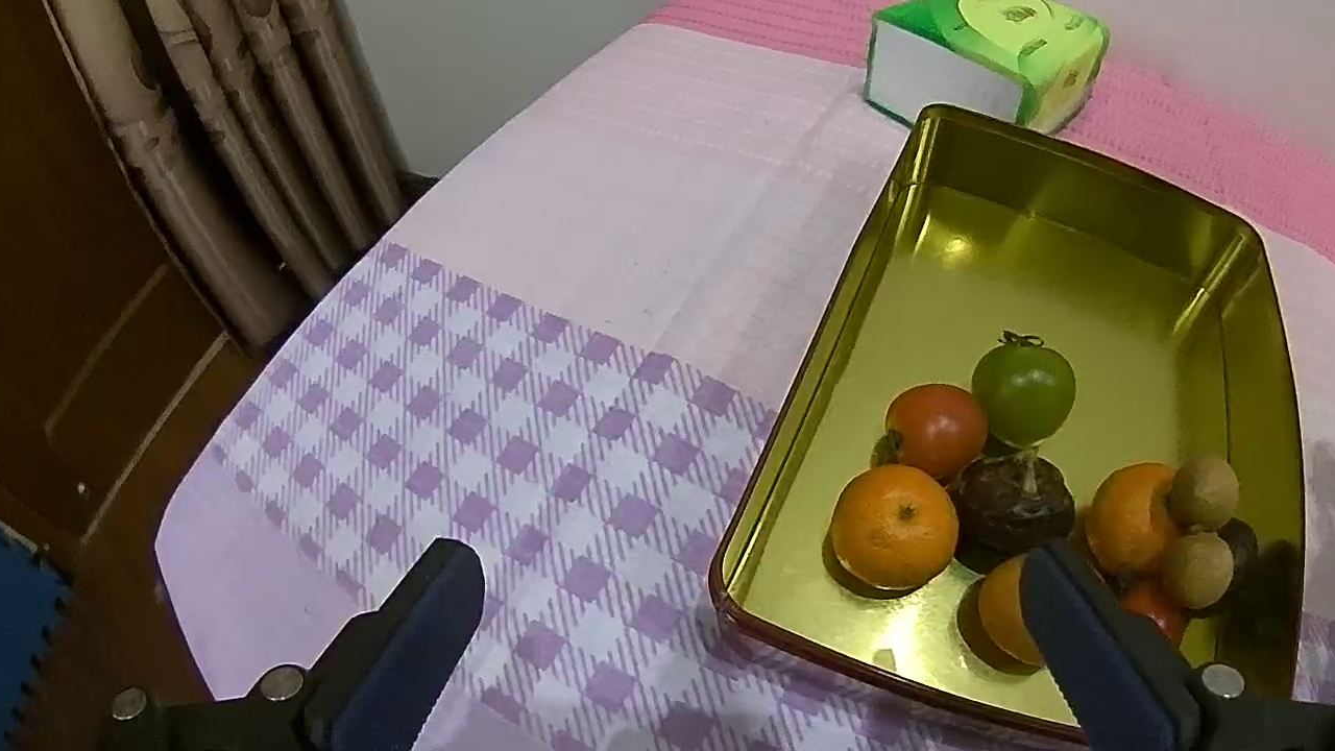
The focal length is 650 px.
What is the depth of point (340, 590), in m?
0.186
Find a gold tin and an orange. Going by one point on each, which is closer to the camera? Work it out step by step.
Gold tin: at (995, 225), depth ≈ 28.7 cm
Orange: at (891, 523), depth ≈ 17.6 cm
Depths: 17.6 < 28.7
Closer to the camera: orange
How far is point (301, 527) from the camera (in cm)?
19.9
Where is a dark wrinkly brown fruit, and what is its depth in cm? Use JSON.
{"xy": [1013, 499], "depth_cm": 17.9}
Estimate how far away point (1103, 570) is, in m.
0.185
